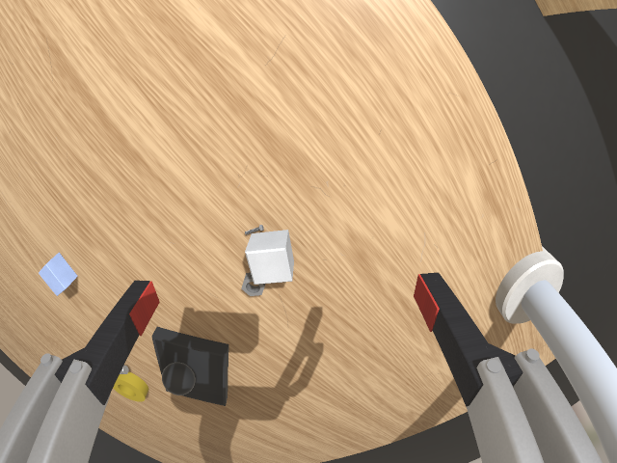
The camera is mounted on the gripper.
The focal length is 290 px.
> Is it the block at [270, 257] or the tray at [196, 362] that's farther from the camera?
The tray.
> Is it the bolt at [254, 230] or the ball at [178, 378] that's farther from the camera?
The ball.
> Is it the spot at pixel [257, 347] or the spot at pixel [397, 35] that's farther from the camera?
The spot at pixel [257, 347].
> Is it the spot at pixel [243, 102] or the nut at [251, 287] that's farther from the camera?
The nut at [251, 287].
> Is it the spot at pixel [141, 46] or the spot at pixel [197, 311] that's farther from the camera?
The spot at pixel [197, 311].
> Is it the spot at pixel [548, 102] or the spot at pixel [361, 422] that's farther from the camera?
The spot at pixel [548, 102].
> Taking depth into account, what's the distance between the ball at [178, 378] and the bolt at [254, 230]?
213 mm.
